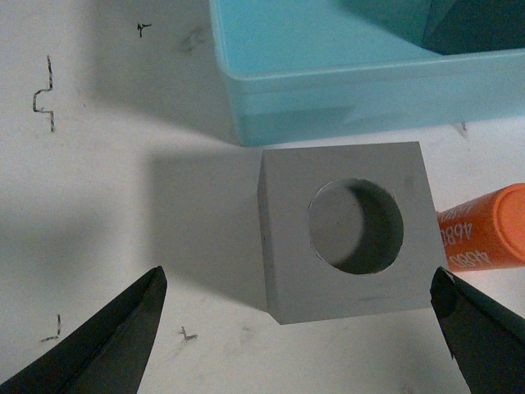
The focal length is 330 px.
How far in front of the end effector tip, along its axis, is the orange cylinder at pixel x=484, y=229?
[A] 145 millimeters
[B] 17 millimeters
[C] 71 millimeters
[D] 35 millimeters
Answer: [C]
If I'm the end effector, what's the offset to the blue box at pixel x=363, y=53 from my fingertips?
[A] right 83 millimeters, down 38 millimeters and forward 242 millimeters
[B] right 83 millimeters, up 38 millimeters and forward 242 millimeters
[C] left 83 millimeters, down 38 millimeters and forward 242 millimeters
[D] left 83 millimeters, up 38 millimeters and forward 242 millimeters
Answer: [B]
What's the horizontal offset of the orange cylinder at pixel x=484, y=229 from the tool tip in this view?
[A] right 115 millimeters
[B] left 115 millimeters
Answer: [A]
